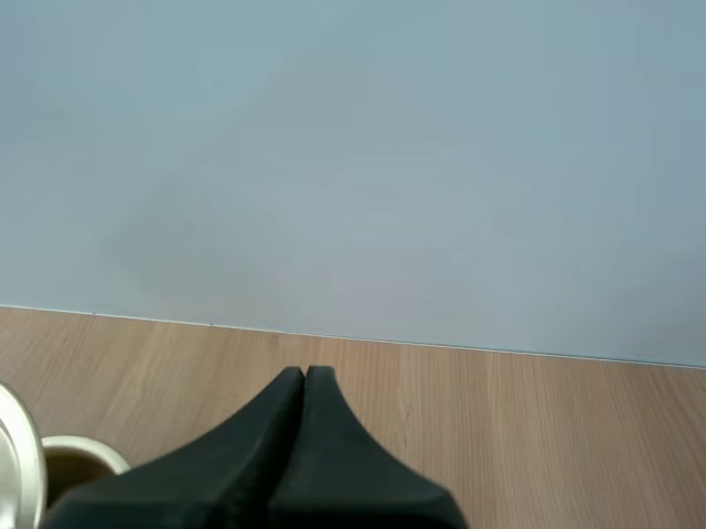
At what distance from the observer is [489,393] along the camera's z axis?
1.281 feet

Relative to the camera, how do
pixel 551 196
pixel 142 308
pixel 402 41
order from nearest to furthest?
pixel 402 41 < pixel 551 196 < pixel 142 308

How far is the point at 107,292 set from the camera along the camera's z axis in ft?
1.43

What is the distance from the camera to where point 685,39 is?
0.20 metres

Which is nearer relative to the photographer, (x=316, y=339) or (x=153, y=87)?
(x=153, y=87)

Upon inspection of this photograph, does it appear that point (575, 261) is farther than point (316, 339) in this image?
No

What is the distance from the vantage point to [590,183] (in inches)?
10.61

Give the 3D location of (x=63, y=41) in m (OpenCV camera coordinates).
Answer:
(-0.166, -0.130, 0.241)

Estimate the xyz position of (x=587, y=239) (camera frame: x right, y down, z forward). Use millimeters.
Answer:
(165, -21, 303)

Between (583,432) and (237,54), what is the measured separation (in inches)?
15.30

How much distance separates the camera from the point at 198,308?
434 mm

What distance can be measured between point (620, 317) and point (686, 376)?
10.4cm

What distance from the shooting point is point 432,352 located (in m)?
0.42

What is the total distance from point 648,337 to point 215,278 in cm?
39.4

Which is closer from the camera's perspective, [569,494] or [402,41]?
[402,41]

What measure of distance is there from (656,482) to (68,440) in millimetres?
448

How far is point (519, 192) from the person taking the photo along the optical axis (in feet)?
0.92

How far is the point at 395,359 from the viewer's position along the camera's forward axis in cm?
42.1

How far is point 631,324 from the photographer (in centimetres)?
36.7

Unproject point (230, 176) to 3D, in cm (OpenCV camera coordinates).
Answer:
(-8.9, -6.5, 30.1)

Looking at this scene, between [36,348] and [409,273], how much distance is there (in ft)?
1.31

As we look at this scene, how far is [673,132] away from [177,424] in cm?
43.2

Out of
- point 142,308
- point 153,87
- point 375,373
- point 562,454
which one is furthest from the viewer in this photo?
point 142,308
